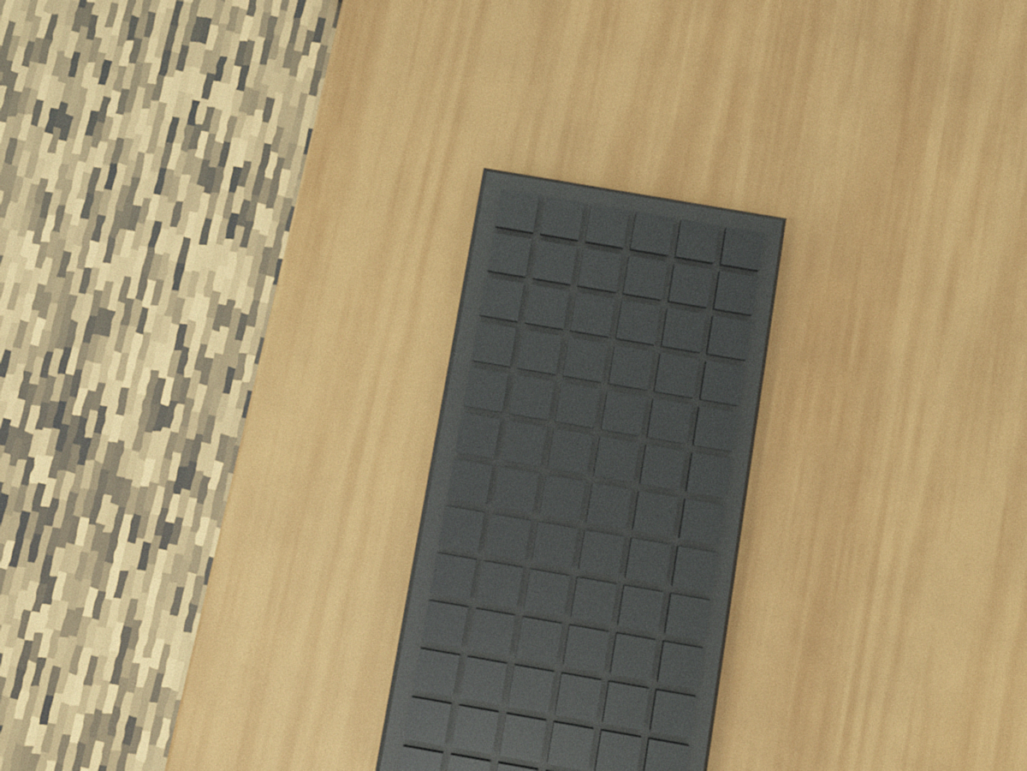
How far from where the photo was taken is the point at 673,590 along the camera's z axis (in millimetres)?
352

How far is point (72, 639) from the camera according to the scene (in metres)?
1.255

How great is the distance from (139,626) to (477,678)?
3.528ft

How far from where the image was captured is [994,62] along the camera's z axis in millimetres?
389

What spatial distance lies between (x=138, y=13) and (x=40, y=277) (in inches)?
17.05

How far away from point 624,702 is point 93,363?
1.169 m

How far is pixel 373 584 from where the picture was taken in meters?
0.366

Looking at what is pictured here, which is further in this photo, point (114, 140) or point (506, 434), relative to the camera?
point (114, 140)

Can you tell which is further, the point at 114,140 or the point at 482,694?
the point at 114,140

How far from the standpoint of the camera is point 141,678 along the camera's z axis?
1.249 meters

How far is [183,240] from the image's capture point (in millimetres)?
1312

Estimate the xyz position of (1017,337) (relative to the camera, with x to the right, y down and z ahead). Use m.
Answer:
(0.217, -0.021, 0.377)

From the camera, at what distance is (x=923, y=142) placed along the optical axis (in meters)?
0.385

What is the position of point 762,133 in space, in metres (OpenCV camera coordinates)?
(0.110, -0.111, 0.385)

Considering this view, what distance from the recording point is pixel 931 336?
0.377m

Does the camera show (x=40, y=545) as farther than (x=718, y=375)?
Yes

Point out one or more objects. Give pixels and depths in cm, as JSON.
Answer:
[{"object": "keyboard", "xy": [584, 485], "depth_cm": 35.6}]
